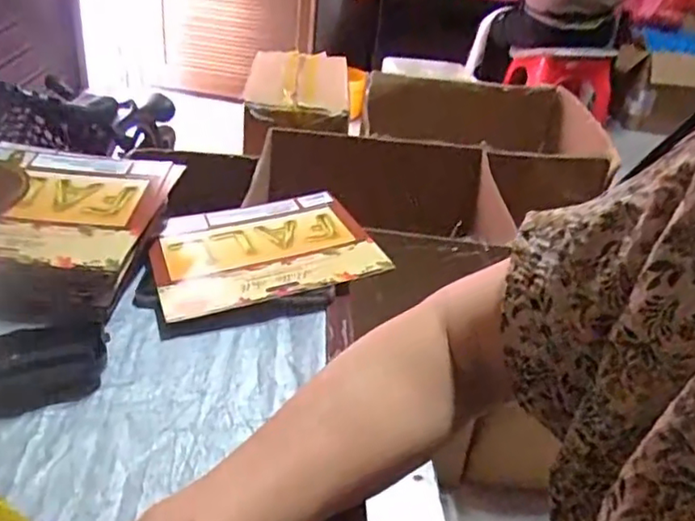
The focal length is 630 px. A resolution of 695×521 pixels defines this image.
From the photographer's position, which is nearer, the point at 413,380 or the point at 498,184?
the point at 413,380

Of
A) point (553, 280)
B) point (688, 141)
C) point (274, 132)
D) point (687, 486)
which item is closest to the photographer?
point (687, 486)

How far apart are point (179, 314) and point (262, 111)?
1.054m

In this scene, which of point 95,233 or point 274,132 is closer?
point 95,233

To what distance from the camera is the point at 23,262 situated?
0.471m

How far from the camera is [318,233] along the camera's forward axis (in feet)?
1.942

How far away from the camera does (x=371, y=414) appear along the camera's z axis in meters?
0.350

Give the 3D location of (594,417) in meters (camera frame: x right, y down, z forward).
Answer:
(0.122, 0.077, 0.324)

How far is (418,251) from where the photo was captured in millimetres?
976

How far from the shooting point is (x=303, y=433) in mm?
343

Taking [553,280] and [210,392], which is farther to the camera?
[210,392]

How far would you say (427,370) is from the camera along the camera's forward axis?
37.2cm

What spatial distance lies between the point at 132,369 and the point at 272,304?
4.69 inches

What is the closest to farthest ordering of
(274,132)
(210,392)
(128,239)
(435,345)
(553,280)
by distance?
(553,280)
(435,345)
(210,392)
(128,239)
(274,132)

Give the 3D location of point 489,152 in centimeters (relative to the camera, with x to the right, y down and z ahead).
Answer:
(29.6, -22.7, 134.2)

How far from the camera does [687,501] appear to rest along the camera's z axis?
0.264 meters

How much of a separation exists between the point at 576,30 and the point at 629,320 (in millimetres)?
2613

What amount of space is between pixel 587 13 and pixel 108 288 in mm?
2625

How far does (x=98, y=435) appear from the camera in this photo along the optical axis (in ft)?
1.322

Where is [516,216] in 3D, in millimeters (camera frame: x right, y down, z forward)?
(363, -96, 1386)

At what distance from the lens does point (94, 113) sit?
55.87 inches

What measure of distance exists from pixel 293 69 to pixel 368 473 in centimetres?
167.7

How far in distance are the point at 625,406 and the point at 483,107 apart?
1.656m
